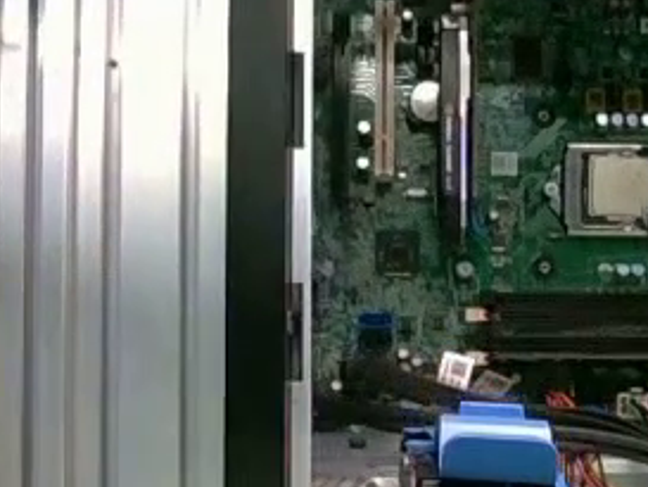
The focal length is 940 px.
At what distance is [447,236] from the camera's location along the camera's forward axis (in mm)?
454

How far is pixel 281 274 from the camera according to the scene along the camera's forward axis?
30.1cm

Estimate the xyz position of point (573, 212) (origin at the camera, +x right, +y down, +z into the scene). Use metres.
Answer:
(0.120, -0.015, 0.449)

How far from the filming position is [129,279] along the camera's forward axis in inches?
19.13

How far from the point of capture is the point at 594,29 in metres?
0.47

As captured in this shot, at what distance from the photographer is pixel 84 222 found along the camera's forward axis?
19.39 inches

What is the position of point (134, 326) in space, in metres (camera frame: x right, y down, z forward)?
(-0.094, 0.043, 0.481)

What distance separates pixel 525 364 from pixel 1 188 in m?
0.28

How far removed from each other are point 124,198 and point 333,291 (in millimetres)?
119

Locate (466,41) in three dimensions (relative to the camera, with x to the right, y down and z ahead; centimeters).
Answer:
(6.0, -8.3, 40.1)

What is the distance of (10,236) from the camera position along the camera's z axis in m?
0.49

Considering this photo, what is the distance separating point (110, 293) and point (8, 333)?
0.05m

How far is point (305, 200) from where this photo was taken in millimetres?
314

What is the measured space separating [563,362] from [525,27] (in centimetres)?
16.8

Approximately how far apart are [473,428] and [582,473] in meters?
0.27

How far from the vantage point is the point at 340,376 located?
0.44 metres

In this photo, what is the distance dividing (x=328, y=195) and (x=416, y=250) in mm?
50

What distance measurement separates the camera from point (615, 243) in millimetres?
449

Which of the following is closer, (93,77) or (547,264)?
(547,264)
